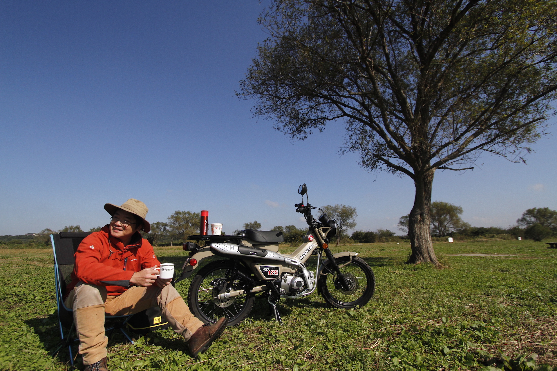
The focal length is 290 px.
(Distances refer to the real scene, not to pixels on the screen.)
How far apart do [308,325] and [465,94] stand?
9205 millimetres

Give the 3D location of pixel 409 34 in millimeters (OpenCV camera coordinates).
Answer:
(4651, -5372, 10461)

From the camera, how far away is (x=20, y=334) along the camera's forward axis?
321 centimetres

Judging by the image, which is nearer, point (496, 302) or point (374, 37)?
point (496, 302)

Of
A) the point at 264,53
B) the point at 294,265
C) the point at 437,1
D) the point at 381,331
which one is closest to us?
the point at 381,331

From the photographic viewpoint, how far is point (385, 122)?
1032cm

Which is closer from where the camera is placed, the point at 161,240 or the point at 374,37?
the point at 374,37

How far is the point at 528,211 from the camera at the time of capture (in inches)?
2041

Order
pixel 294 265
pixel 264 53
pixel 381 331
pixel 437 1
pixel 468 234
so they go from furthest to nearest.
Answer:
pixel 468 234 → pixel 264 53 → pixel 437 1 → pixel 294 265 → pixel 381 331

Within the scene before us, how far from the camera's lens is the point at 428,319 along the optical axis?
12.0 ft

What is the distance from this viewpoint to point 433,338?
299 cm

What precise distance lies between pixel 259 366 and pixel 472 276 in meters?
6.53

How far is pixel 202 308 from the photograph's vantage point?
3828 mm

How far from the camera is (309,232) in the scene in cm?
447

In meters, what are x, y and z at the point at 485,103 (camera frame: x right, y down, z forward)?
(6.45, -2.56, 9.16)

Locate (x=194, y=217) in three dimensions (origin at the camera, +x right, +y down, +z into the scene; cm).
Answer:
(-1360, 515, 4772)

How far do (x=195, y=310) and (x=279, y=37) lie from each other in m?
10.1

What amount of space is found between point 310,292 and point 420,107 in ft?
27.2

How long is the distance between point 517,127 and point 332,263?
317 inches

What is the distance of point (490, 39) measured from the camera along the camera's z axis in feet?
30.4

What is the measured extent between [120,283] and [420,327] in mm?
3173

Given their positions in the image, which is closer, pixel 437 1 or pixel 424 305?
pixel 424 305

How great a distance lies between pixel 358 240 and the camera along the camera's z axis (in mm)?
45125
